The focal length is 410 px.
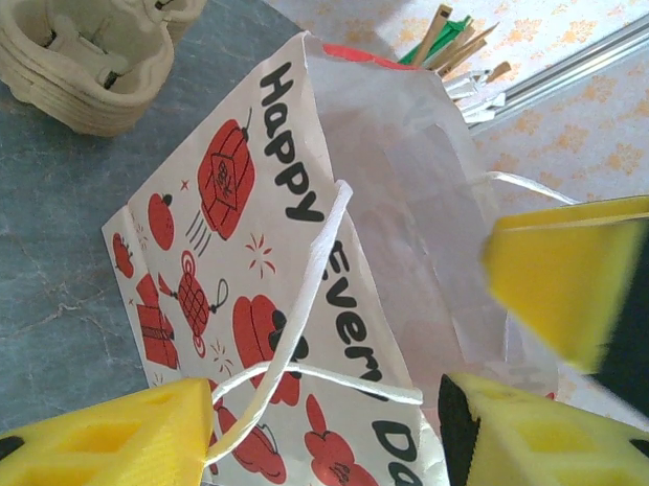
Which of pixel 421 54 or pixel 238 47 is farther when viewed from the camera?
pixel 238 47

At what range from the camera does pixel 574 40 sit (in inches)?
28.42

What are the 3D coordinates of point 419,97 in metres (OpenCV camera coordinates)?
(0.055, -0.085, 0.241)

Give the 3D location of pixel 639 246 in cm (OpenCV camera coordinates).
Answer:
(6.3, 0.1, 8.2)

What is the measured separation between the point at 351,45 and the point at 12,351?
25.62 inches

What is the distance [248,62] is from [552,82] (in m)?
0.587

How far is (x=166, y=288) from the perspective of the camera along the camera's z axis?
0.877 feet

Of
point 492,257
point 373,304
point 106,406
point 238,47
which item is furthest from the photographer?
point 238,47

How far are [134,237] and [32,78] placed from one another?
12.2 cm

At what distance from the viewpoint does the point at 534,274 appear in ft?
0.329

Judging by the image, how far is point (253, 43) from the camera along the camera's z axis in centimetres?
53.9

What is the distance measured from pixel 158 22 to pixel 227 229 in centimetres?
23.5

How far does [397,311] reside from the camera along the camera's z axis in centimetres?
28.3

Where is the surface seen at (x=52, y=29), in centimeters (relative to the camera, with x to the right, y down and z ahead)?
(-20.5, -16.1, 30.5)

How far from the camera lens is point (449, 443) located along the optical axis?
8.6 centimetres

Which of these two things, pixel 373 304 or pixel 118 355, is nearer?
pixel 373 304

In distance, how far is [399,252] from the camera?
11.17 inches

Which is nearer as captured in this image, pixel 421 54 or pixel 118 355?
pixel 118 355

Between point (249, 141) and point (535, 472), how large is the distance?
0.155 meters

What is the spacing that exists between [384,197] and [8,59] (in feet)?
0.854

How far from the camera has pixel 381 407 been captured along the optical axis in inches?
5.76

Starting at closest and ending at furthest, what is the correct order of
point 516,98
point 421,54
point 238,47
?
point 421,54
point 238,47
point 516,98

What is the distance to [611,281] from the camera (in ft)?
0.279
